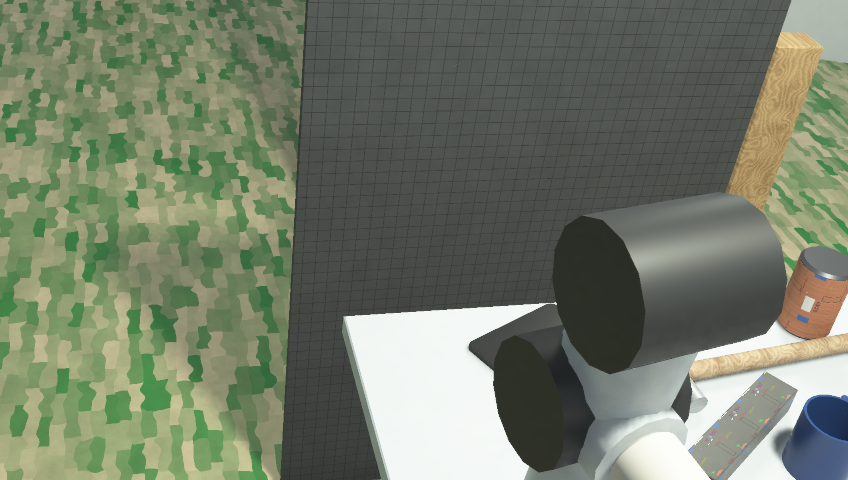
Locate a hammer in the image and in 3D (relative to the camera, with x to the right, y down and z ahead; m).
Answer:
[760, 361], at (0.430, 0.155, 1.293)

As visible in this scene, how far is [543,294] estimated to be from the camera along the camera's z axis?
183.5 cm

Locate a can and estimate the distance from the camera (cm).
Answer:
(815,293), 132.8 cm

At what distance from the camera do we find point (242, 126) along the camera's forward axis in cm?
310.3

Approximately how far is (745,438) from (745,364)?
0.157 metres

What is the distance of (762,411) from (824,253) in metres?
0.280

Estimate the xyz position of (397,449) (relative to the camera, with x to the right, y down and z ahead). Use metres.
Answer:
(-0.029, 0.233, 1.123)

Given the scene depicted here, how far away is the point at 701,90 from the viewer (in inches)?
64.95

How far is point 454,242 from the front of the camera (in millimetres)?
1713

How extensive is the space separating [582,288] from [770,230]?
125 mm

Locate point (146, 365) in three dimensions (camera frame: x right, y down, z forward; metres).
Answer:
(-0.607, 0.274, 2.210)

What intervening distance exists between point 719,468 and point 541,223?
2.292ft

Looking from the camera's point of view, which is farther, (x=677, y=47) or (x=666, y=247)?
(x=677, y=47)

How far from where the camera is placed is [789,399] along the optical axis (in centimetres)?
121.4

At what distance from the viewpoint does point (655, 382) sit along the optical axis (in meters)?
0.674

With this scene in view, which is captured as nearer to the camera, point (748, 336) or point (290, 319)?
point (748, 336)

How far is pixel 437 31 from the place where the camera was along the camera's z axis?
147.2 cm

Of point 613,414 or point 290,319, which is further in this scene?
point 290,319

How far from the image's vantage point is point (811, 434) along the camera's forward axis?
1.123 metres
